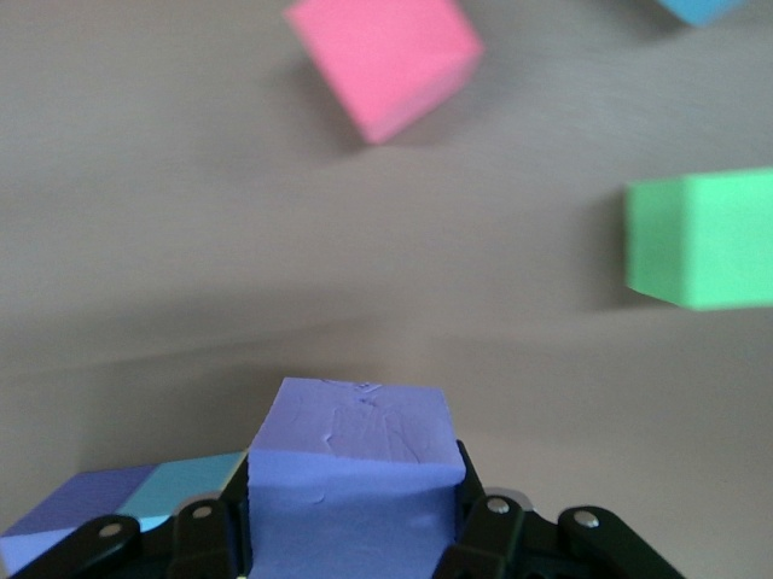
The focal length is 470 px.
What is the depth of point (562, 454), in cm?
29.4
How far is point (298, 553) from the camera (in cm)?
12.1
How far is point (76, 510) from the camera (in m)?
0.252
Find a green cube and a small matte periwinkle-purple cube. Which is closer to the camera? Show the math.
Green cube: at (698, 229), depth ≈ 20.8 cm
Small matte periwinkle-purple cube: at (358, 467), depth ≈ 11.9 cm
Compare the depths: 11.9 < 20.8
Closer to the camera: small matte periwinkle-purple cube
